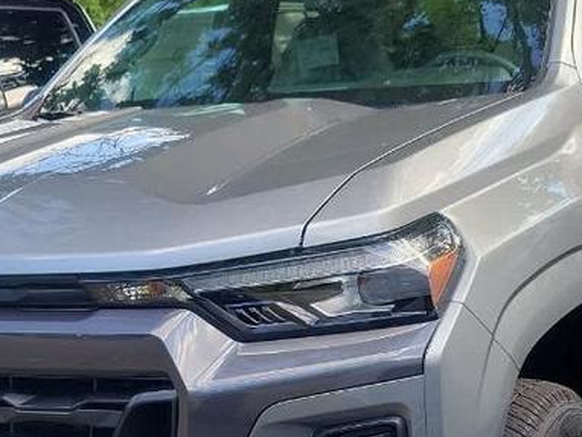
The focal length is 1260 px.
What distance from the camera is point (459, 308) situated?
7.47 feet

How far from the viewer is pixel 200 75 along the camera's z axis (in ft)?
12.3

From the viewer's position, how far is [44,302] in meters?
2.25

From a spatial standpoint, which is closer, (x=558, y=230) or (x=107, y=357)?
(x=107, y=357)

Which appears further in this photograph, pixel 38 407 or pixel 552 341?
pixel 552 341

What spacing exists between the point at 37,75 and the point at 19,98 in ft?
1.00

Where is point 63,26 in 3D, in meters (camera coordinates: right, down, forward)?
(-1.19, -1.00, 6.61)

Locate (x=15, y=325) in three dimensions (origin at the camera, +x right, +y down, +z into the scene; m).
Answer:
(-0.50, 0.19, 2.24)

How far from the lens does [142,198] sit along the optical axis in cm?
244

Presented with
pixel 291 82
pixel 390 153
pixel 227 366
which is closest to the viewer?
pixel 227 366

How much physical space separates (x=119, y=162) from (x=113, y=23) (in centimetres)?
161

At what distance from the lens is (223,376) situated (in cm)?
211

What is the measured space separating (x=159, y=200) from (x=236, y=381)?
0.47 meters

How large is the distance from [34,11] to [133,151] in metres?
3.84

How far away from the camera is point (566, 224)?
2.79 m

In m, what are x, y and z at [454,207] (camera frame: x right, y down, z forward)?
(0.31, -0.02, 2.43)

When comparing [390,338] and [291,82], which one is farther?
[291,82]

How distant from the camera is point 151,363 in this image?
2.13 m

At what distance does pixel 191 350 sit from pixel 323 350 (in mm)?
227

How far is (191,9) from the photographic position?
409 cm

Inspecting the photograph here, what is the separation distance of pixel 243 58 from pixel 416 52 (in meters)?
0.55

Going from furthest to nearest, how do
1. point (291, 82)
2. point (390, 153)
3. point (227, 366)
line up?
point (291, 82) → point (390, 153) → point (227, 366)

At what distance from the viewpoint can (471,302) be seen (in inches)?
91.0
